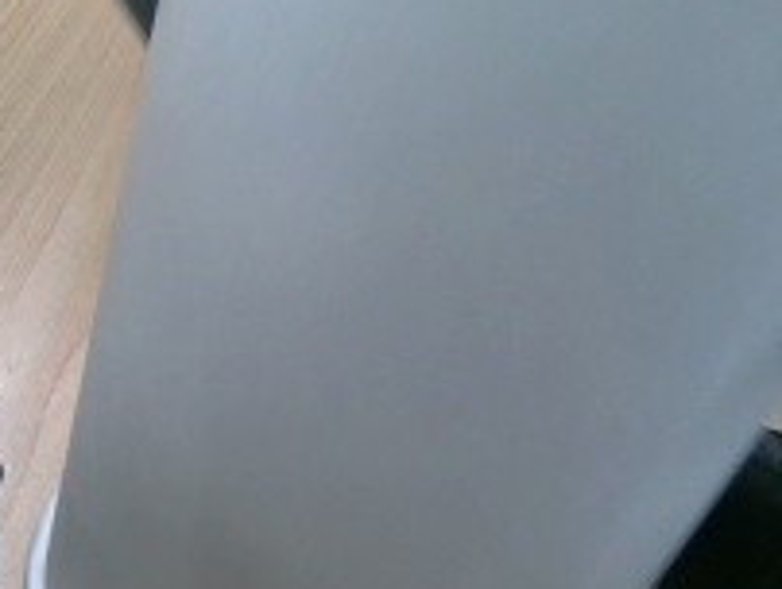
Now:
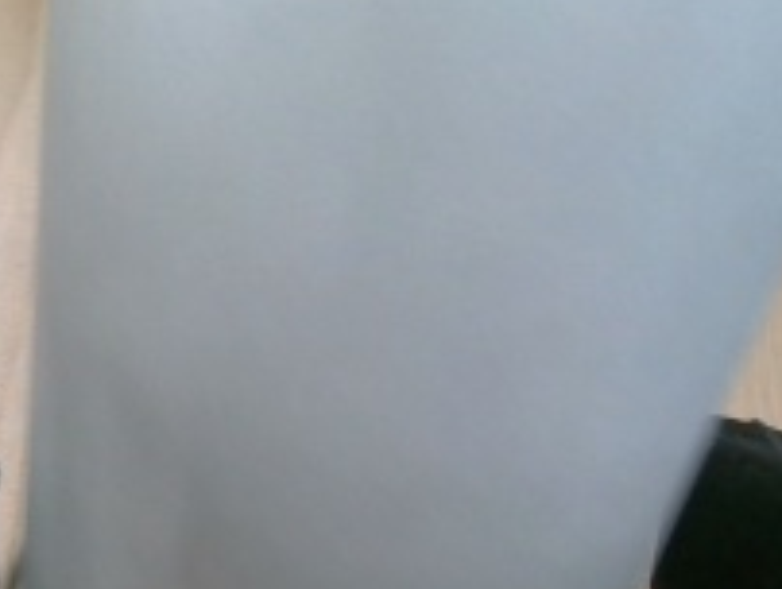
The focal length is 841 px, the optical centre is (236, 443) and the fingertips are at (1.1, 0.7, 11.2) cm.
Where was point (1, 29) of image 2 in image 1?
[85, 273]
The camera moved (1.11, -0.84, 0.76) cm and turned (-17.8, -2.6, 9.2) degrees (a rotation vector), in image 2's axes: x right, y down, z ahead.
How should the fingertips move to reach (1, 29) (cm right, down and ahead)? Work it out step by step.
Match in image 1: (85, 273)
Lens distortion: small
With the camera's turn undone = (85, 273) rotated by (17.8, 2.6, -9.2) degrees = (59, 4)
Parallax in x = 59 - 1 = 58 px
Pixels from centre = 59 - 236 = -177 px
Depth = (focal length * move right - pixels from centre * move ahead) / parallax = (841 * 1.11 - (-177) * 0.76) / 58 = (933.51 - (-134.52)) / 58 = 1068.03 / 58 = 18.4 cm
Right of the camera: about -5.2 cm
Down from the camera: about -9.2 cm
Offset = (right, down, depth) - fingertips = (-5.2, -9.2, 18.4) - (1.1, 0.7, 11.2) = (-6.3, -9.9, 7.2) cm
Between the fingers? no
